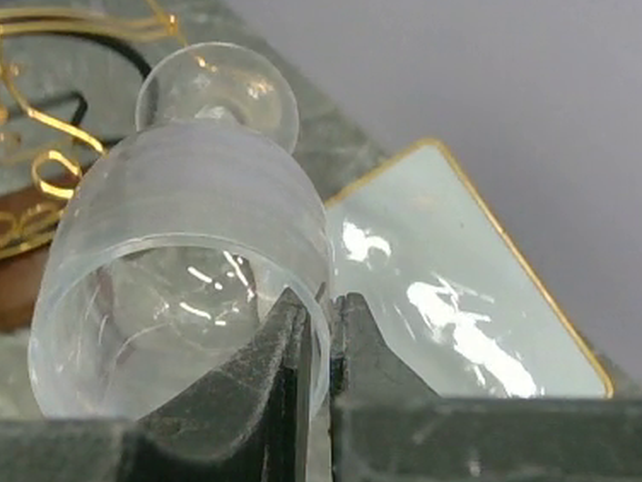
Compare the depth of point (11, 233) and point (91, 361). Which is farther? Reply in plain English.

Probably point (11, 233).

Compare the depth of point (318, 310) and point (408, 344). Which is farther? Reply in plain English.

Probably point (408, 344).

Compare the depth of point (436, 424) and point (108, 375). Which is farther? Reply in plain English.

Probably point (108, 375).

